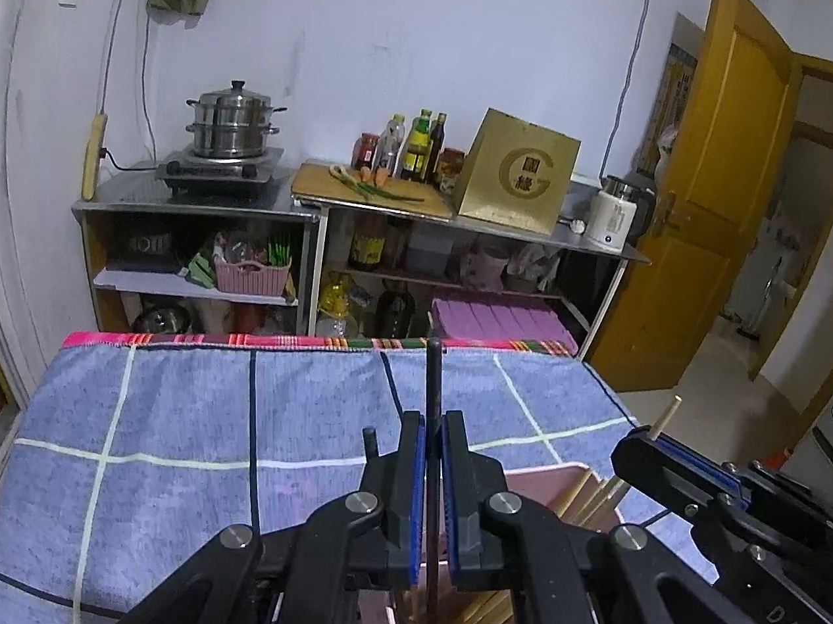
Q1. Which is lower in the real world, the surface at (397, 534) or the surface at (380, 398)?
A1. surface at (380, 398)

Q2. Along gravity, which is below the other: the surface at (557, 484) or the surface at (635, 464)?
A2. surface at (557, 484)

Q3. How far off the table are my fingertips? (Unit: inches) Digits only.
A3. 9.1

